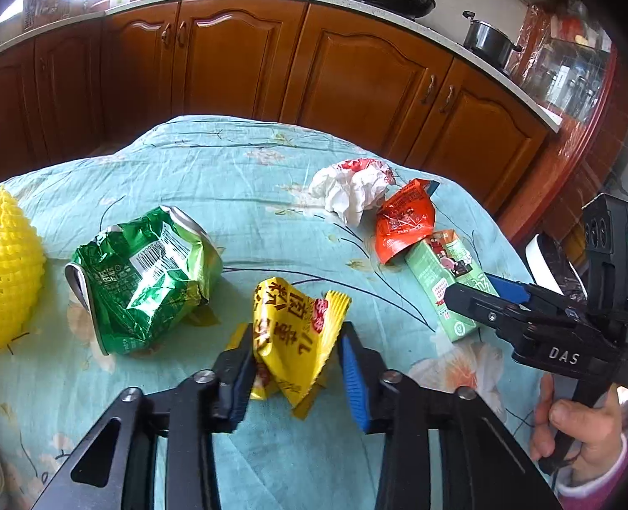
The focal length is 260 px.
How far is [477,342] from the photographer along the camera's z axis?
0.175m

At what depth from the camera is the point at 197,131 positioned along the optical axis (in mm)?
388

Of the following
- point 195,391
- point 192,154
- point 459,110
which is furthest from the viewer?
point 459,110

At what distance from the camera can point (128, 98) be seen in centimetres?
72.6

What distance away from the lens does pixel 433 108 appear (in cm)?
65.5

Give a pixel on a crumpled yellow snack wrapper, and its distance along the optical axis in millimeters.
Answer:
(292, 323), 103 millimeters

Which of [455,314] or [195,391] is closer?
[195,391]

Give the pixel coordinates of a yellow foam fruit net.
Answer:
[5, 269]

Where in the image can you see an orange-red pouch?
(406, 223)

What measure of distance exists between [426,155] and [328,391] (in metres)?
0.862

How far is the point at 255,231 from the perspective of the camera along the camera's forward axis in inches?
7.34

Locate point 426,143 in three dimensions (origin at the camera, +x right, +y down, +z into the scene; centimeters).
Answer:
(38.0, -37.4, 74.7)

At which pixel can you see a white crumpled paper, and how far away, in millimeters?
(352,191), 196 millimeters

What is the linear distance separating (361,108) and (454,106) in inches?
12.14

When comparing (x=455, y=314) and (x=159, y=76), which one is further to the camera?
(x=159, y=76)

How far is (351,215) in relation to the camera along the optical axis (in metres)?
0.198

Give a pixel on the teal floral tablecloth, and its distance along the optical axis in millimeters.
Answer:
(235, 181), 220 millimeters

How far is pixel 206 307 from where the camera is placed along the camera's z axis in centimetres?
13.7

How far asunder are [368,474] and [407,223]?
0.593ft

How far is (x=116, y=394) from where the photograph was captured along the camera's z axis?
88 millimetres

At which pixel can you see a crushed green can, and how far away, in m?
(143, 273), 0.113 m

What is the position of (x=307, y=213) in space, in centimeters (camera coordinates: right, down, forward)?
(-0.5, -3.5, 21.7)

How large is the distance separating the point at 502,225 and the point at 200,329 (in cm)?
113.9
